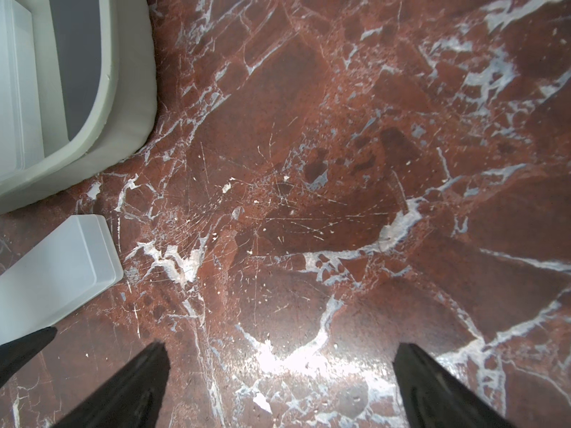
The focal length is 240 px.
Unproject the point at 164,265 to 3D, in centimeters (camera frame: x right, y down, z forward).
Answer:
(-11.0, 4.4, 21.7)

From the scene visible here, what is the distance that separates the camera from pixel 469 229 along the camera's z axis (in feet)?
0.490

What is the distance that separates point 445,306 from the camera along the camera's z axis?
15.2 centimetres

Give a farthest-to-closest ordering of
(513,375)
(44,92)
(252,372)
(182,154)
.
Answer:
(44,92), (182,154), (252,372), (513,375)

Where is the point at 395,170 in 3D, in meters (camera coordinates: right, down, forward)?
(0.074, -0.027, 0.163)

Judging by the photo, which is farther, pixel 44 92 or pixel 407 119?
pixel 44 92

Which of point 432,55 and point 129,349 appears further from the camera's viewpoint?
point 129,349

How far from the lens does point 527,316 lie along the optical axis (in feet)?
0.458

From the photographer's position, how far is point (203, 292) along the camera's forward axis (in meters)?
0.203

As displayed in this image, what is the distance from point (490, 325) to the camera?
144 mm

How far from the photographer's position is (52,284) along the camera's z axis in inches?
8.82

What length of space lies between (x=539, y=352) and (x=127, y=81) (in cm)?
31.8

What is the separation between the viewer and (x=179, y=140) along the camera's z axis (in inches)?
8.52

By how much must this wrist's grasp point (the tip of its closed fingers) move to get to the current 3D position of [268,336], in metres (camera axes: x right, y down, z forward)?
(-0.012, 0.037, 0.090)

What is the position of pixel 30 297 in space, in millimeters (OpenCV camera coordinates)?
(-253, 77, 233)

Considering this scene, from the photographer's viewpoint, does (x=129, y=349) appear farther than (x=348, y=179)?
Yes

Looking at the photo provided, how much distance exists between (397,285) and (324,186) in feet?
0.261

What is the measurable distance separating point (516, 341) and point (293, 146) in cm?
17.9

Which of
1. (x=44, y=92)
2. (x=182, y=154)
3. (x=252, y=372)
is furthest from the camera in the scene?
(x=44, y=92)

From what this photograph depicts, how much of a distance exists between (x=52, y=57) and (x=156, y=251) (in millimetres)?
253

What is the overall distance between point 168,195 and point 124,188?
5.5 centimetres

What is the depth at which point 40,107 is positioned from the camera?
275 mm

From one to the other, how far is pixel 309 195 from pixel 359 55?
0.324 ft

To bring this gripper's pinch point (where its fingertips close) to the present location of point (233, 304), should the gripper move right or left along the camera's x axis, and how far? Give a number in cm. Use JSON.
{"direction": "left", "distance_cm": 4.1}

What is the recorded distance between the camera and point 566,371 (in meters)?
0.134

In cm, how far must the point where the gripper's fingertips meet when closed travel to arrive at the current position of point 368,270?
9.2

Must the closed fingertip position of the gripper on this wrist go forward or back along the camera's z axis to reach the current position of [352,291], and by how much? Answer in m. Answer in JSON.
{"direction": "forward", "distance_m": 0.073}
